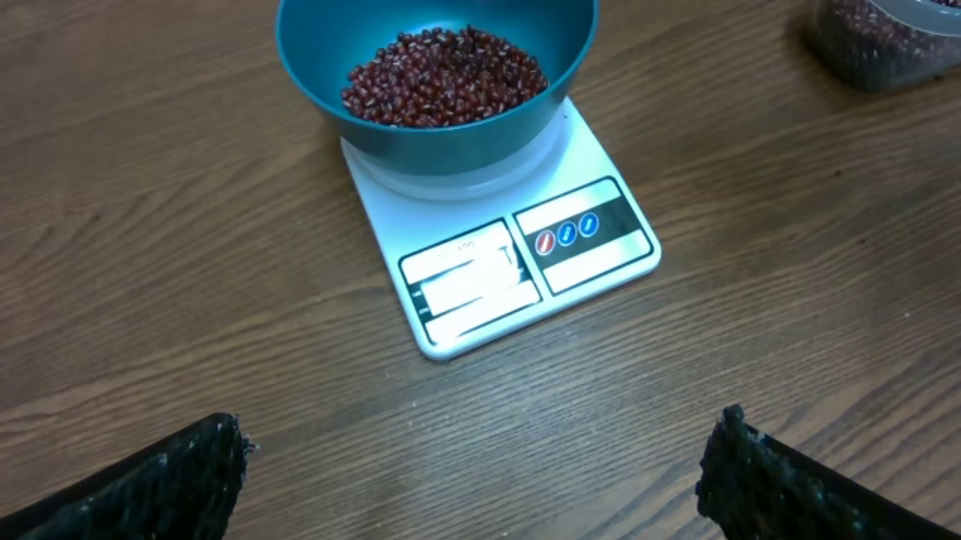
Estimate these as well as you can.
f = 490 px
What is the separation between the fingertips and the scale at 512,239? Estimated at 20.0cm.
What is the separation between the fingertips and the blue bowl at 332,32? Estimated at 27.7cm.
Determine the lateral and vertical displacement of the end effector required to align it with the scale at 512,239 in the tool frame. Aligning the claw with the scale at 512,239 in the end effector's frame takes 1.8cm right and 3.7cm down.
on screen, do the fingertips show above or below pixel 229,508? In the image, the fingertips are above pixel 229,508.
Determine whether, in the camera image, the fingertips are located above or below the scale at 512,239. The fingertips appear below the scale at 512,239 in the camera image.
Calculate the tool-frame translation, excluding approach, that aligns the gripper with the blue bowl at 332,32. It's 9.0cm left and 7.3cm up in the gripper's frame.
